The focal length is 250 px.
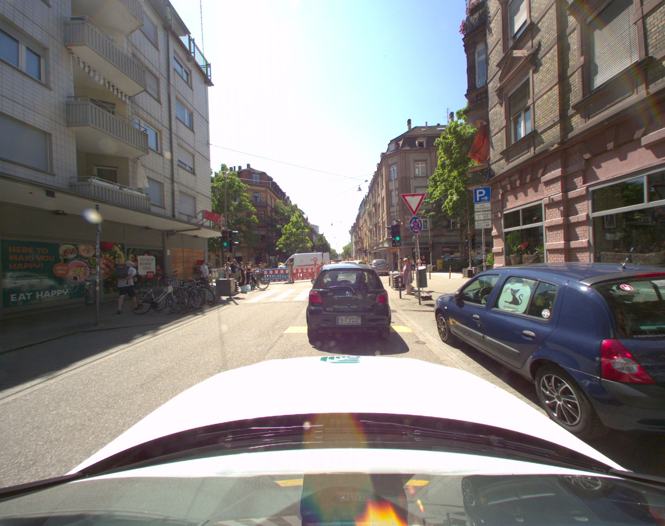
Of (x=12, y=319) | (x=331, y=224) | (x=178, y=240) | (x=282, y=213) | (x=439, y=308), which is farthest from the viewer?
(x=331, y=224)

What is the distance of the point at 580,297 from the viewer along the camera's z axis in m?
2.62

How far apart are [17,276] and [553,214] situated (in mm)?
16300

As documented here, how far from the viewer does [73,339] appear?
18.4 feet

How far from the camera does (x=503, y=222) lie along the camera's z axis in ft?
33.4

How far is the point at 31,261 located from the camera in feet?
25.6

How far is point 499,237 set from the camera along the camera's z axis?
1020cm

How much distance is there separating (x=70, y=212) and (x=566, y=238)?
16197 mm

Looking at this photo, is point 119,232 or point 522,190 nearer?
point 522,190

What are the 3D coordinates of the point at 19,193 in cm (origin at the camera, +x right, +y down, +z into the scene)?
(-856, -180, 671)

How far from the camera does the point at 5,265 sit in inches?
283

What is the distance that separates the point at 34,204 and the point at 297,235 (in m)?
31.0

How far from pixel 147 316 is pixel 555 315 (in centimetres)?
943

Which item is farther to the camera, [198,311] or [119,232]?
[119,232]

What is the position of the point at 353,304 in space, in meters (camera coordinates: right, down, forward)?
(0.30, 0.76, 4.50)

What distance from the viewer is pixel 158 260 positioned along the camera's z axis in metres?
13.2

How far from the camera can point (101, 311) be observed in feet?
27.6

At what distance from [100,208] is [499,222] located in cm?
1506

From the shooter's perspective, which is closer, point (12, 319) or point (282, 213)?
point (12, 319)

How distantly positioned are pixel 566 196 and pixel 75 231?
1633 cm

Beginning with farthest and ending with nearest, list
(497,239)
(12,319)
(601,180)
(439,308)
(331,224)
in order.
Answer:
(331,224)
(497,239)
(12,319)
(601,180)
(439,308)

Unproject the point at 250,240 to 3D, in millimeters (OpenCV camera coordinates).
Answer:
(-13578, -3209, 38756)

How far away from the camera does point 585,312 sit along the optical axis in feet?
7.31
